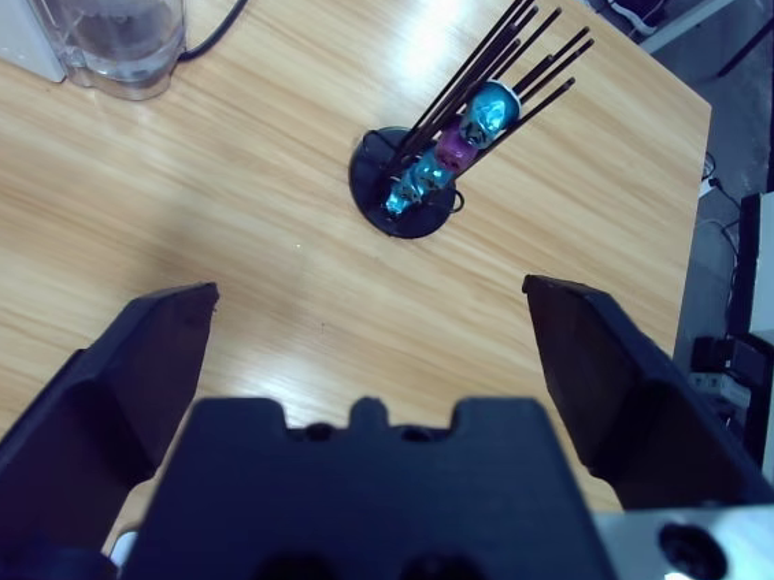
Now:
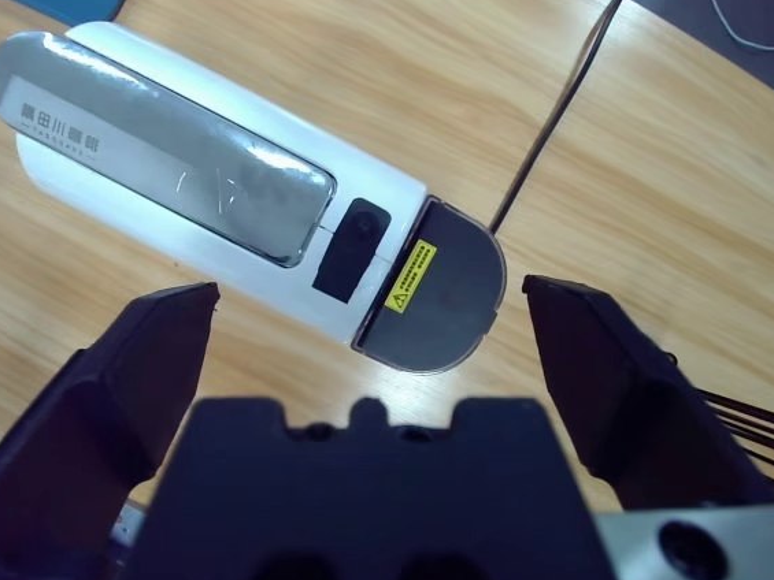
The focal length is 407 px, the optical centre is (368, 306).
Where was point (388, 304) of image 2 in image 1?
out of view
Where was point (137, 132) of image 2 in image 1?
out of view
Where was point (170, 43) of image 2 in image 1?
out of view
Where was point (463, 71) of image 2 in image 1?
out of view
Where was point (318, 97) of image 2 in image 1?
out of view
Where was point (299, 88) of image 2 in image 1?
out of view
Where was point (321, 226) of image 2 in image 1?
out of view
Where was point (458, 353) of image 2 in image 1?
out of view
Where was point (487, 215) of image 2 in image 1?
out of view
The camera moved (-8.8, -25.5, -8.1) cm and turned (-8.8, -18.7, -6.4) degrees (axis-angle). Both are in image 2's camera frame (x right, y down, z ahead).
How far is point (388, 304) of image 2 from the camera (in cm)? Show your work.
In image 1: out of view, so can't triangulate
Depth by eye ≈ 24.5 cm
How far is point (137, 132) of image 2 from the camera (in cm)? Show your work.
In image 1: out of view, so can't triangulate
Depth by eye ≈ 18.6 cm
